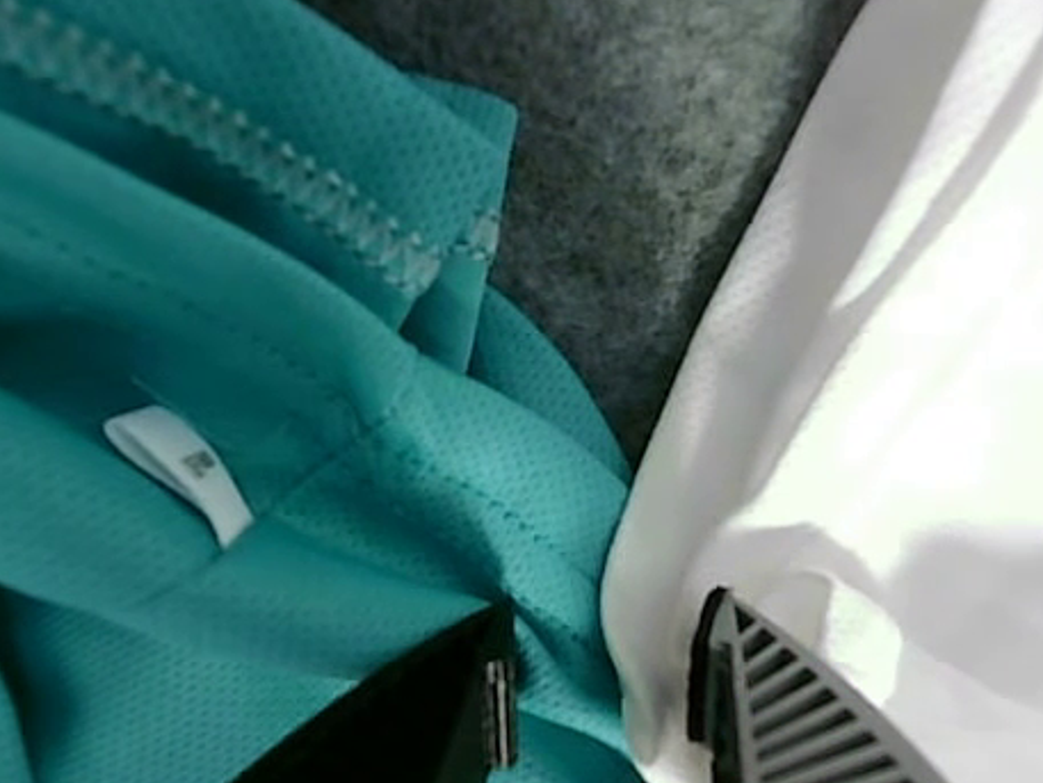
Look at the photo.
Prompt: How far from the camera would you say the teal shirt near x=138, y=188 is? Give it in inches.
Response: About 3.7 in.

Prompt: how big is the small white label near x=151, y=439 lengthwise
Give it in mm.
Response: Roughly 17 mm.

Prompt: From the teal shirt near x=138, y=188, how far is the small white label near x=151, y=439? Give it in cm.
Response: Around 2.7 cm.

